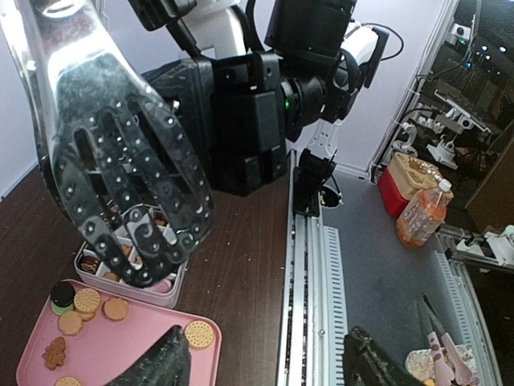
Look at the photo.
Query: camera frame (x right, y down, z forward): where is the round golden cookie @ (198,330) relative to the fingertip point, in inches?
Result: [-4.1, 5.9, 11.6]
